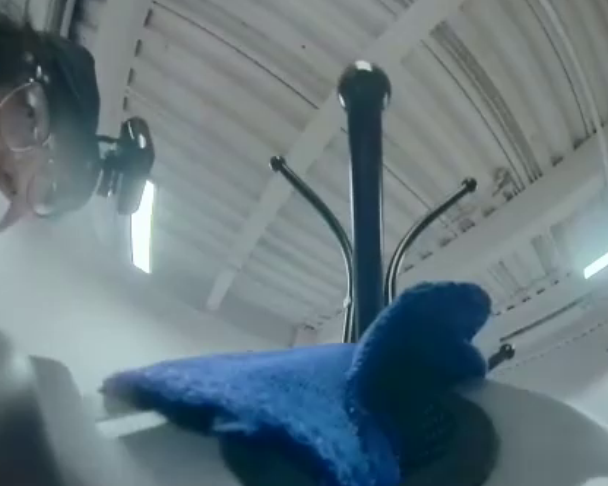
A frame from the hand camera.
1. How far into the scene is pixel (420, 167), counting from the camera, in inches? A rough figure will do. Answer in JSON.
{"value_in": 57}
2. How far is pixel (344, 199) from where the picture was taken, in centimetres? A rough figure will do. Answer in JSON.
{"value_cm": 181}
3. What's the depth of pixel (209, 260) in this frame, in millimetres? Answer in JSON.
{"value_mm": 2835}
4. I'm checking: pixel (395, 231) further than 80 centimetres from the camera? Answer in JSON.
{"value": true}
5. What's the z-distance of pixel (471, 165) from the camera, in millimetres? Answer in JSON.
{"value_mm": 1312}
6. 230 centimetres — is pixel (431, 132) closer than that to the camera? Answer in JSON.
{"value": true}
